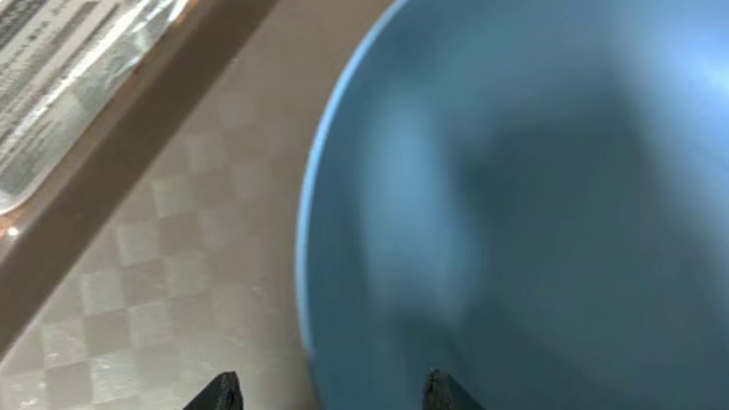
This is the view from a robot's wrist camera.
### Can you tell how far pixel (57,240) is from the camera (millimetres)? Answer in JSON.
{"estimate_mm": 148}

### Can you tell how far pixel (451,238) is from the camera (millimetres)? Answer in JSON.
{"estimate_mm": 163}

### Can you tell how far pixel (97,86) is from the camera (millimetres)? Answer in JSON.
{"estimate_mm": 148}

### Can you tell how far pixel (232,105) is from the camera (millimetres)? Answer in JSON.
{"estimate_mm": 174}

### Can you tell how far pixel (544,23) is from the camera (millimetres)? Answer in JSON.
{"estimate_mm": 161}

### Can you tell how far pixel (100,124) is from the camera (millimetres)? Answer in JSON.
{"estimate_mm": 154}

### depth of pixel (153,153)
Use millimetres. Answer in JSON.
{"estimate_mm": 164}

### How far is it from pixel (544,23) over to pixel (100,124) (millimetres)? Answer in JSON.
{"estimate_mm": 137}

